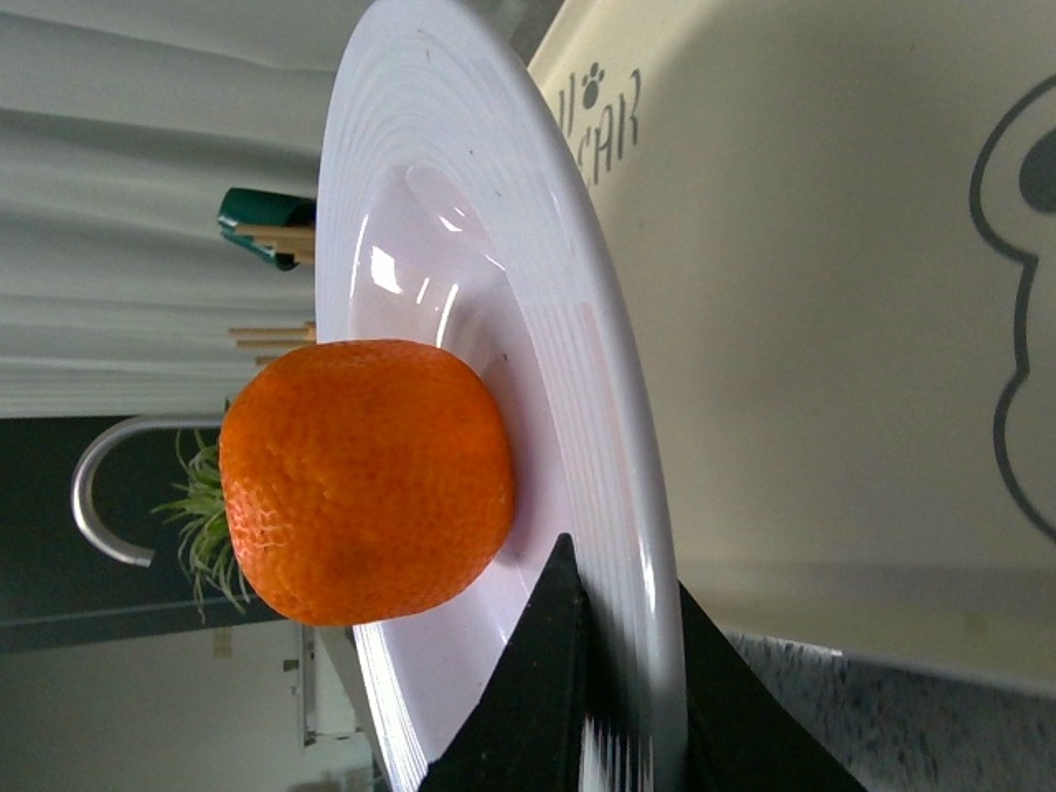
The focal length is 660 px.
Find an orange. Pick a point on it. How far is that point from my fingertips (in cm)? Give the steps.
Where the fingertips would meet: at (580, 551), depth ≈ 10.0 cm
Orange: at (368, 469), depth ≈ 13.5 cm
Forward = object depth - fingertip depth = 13.5 - 10.0 = 3.5 cm
Right of the fingertips ≈ -4.1 cm
Down from the fingertips ≈ -0.9 cm
Distance = √(forward² + right² + down²) = √(3.5² + (-4.1)² + (-0.9)²) = 5.5 cm
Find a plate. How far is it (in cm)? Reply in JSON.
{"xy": [459, 243], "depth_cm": 16.5}
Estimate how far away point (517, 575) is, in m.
0.168
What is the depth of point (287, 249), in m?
0.537
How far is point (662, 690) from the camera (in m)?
0.067
